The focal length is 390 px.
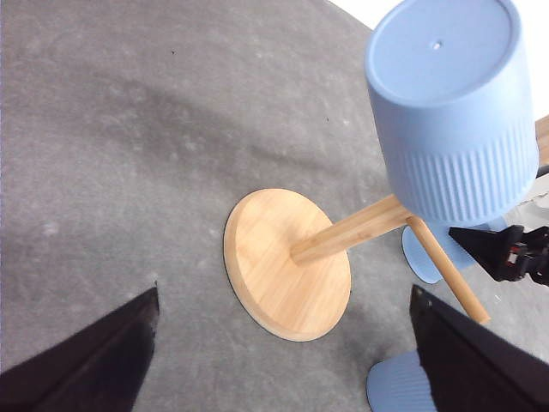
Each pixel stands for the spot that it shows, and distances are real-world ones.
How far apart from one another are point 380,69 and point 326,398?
29.6 cm

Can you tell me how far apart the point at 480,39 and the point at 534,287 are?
780 millimetres

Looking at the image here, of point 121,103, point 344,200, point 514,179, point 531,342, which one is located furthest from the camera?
point 531,342

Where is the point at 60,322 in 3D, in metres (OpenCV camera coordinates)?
(-0.144, 0.075, 0.250)

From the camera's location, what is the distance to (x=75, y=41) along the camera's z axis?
13.60 inches

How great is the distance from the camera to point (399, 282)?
49.7 centimetres

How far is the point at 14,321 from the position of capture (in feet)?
0.770

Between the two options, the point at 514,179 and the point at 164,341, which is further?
the point at 164,341

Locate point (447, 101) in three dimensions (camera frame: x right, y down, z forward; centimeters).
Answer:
(6.5, -4.1, 15.7)

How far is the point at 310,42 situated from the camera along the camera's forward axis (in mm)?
616

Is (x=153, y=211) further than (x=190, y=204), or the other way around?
(x=190, y=204)

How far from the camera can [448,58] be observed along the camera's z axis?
158 mm

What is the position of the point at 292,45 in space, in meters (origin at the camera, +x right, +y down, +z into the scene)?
(0.011, -0.239, 0.582)

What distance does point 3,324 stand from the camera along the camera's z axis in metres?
0.231

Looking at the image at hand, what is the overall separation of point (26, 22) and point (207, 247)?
240 mm

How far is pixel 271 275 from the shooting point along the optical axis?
1.172 feet

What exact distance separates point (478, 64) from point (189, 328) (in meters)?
0.258

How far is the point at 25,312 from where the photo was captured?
0.789ft

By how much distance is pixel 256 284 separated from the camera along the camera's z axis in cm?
34.3

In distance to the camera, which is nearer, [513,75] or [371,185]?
[513,75]

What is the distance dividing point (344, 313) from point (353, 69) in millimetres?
441

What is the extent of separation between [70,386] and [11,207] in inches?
9.09

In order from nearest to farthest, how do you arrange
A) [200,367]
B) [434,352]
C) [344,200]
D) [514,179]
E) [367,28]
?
[434,352] → [514,179] → [200,367] → [344,200] → [367,28]
